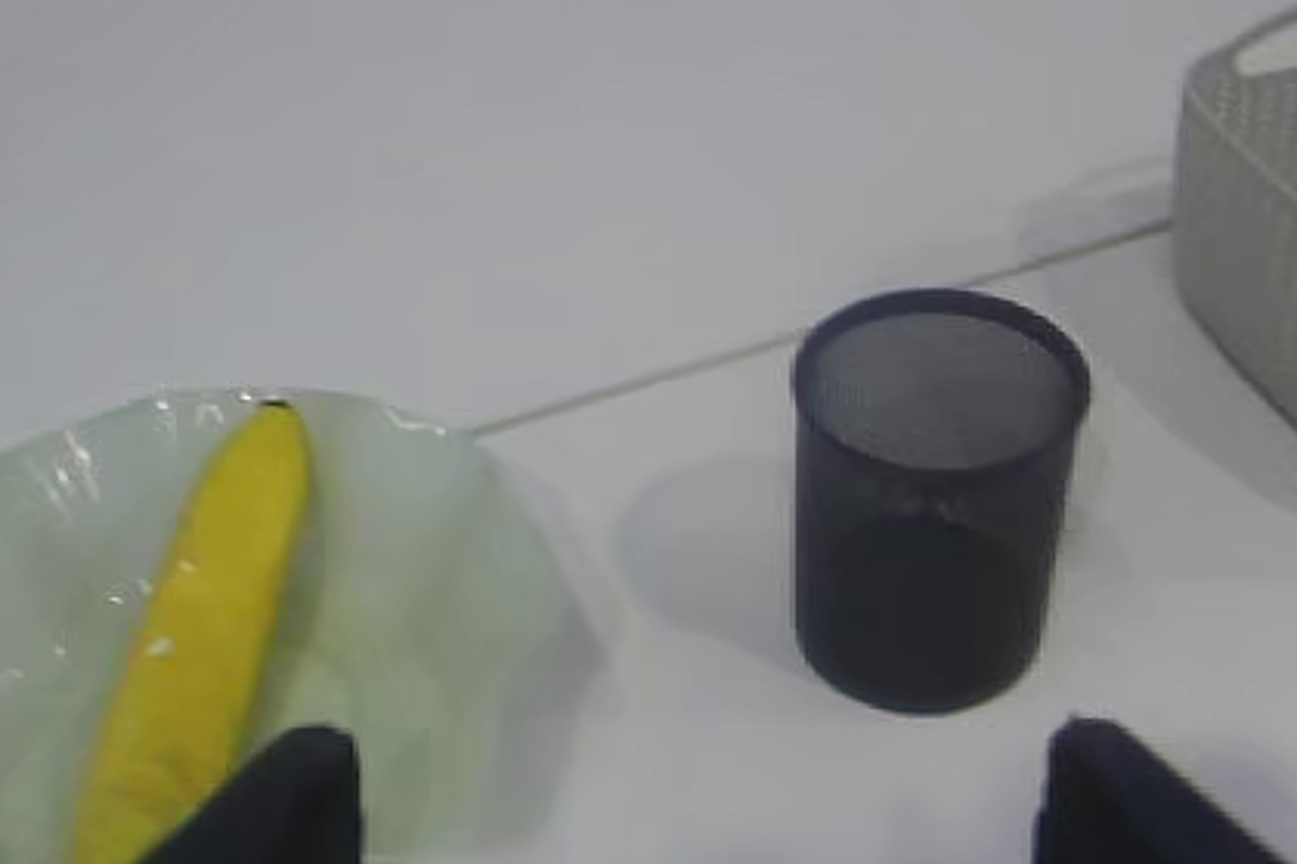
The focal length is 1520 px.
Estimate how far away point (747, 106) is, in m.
0.735
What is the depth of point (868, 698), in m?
0.463
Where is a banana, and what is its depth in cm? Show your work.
Position in the image: (171, 729)
Endpoints: (137, 637), (258, 677)
Apparent size = sqrt((258 - 137)**2 + (677 - 637)**2) = 127 px
Physical size ~ 3.6 cm
Depth = focal length * physical size / apparent size = 1520 * 3.6 / 127 = 43.1 cm
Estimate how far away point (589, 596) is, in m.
0.504
